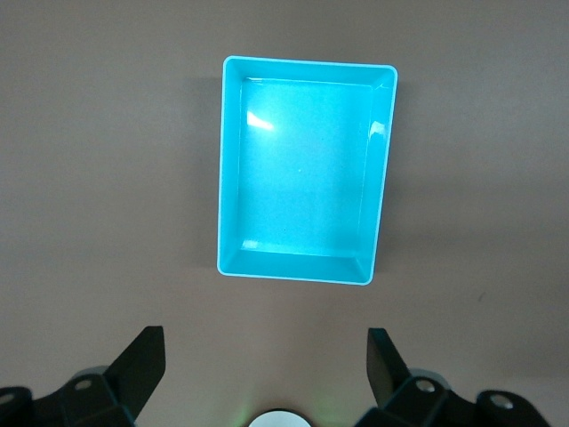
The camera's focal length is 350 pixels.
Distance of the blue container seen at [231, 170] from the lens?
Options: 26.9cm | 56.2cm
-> 56.2cm
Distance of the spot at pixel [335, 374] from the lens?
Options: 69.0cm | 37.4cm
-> 69.0cm
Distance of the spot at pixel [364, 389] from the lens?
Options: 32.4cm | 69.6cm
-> 69.6cm
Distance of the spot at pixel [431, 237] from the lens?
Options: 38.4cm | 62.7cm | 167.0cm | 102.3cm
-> 62.7cm
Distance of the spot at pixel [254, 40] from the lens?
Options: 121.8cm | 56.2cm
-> 56.2cm
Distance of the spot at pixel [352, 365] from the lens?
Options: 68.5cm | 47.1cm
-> 68.5cm
